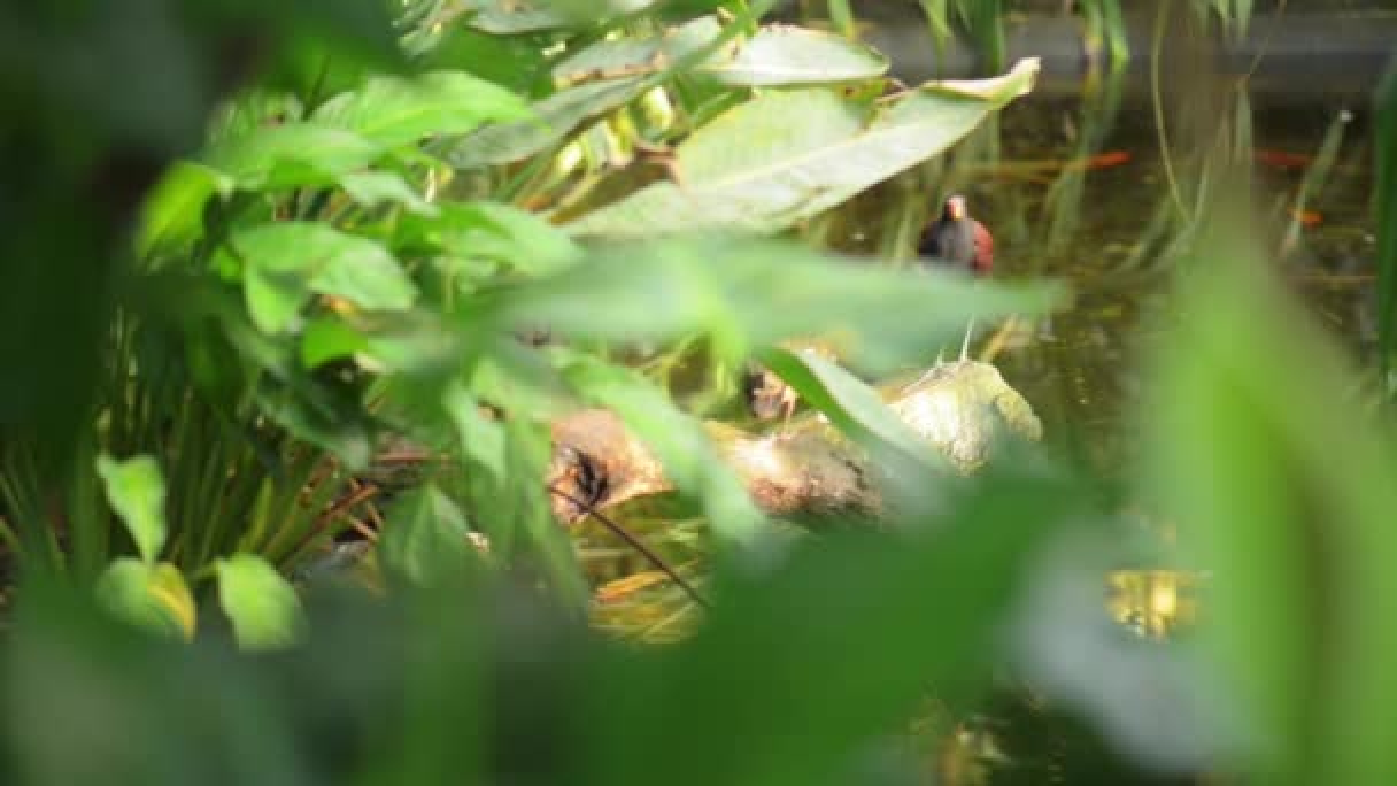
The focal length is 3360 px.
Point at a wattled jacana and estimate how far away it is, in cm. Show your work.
Location: (959, 247)
Endpoints: (950, 196), (963, 359)
Span in the image = √((963 − 950)² + (359 − 196)²) = 164 px
True span ≈ 20.4 cm
Distance = focal length × true span ÷ span in the image = 3360 × 20.4 ÷ 164 = 418.0 cm
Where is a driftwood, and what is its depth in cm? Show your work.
Location: (793, 449)
Endpoints: (550, 481), (1032, 417)
Span in the image = √((1032 − 550)² + (481 − 417)²) = 486 px
True span ≈ 46.8 cm
Distance = focal length × true span ÷ span in the image = 3360 × 46.8 ÷ 486 = 323.6 cm
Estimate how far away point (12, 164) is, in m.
1.327
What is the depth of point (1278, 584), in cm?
130.1
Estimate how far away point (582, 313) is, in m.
1.322
